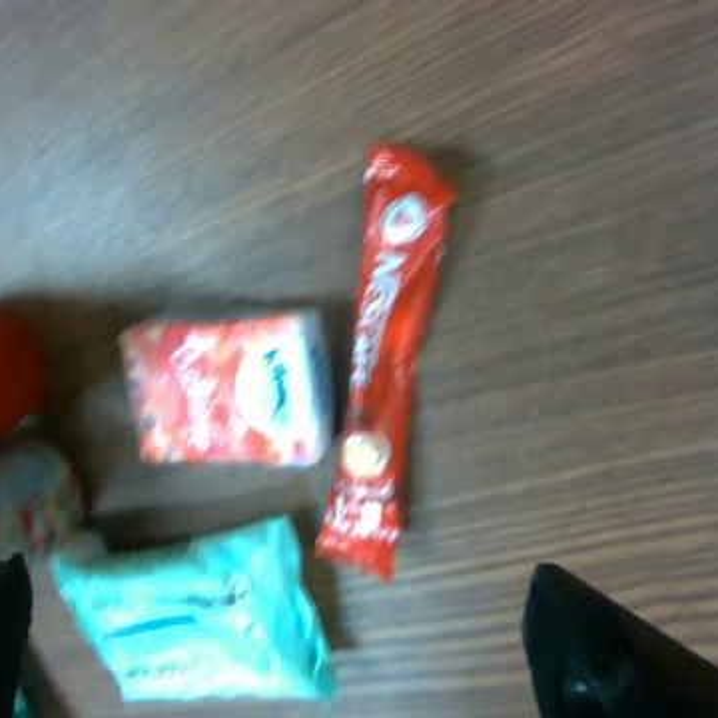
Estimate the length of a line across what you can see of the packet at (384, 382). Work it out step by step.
True size ≈ 15.1 cm
Edges: (360, 568), (414, 155)
Size in pixels = sqrt((414 - 360)^2 + (568 - 155)^2) = 417 px
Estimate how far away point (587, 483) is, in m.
0.22
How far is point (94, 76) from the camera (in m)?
0.25
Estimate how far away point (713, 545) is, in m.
0.21
